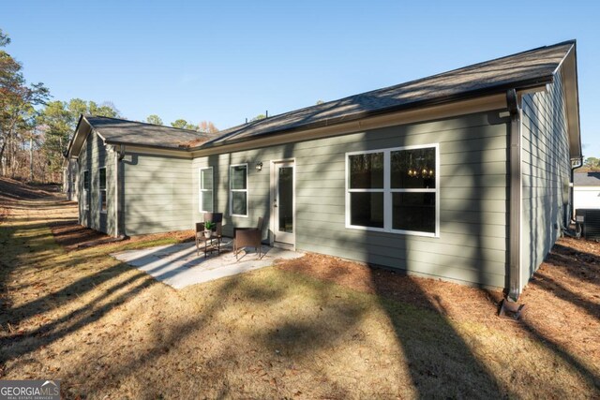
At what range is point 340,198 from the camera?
20.9 ft

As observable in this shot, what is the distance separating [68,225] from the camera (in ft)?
42.5

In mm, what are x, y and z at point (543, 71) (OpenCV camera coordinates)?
(3351, -1769, 4102)

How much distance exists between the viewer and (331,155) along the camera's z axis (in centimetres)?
653

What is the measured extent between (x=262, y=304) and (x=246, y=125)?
9121 millimetres

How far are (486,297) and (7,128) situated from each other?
152 ft

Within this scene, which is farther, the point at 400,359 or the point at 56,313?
the point at 56,313

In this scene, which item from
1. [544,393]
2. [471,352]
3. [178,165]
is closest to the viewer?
[544,393]

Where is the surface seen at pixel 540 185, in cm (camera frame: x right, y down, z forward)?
(477, -28, 591)

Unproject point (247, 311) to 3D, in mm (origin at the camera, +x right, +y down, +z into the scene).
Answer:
(-707, 1490, 3977)

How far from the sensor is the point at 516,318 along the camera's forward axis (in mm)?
3672

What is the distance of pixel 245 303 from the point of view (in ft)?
13.8

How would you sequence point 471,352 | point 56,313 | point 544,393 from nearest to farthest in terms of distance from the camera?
point 544,393 → point 471,352 → point 56,313

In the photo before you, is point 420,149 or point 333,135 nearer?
point 420,149

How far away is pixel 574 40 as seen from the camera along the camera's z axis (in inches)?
257

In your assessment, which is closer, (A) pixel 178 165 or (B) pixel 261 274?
(B) pixel 261 274

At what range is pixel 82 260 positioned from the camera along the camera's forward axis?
6668mm

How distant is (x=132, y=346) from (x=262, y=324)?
4.66 ft

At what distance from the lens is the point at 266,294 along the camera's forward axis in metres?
4.51

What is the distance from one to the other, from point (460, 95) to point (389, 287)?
3.16 m

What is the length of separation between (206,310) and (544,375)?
3657 mm

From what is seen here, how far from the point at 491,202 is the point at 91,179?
13.1 metres

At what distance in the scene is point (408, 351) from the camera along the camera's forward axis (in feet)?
9.79
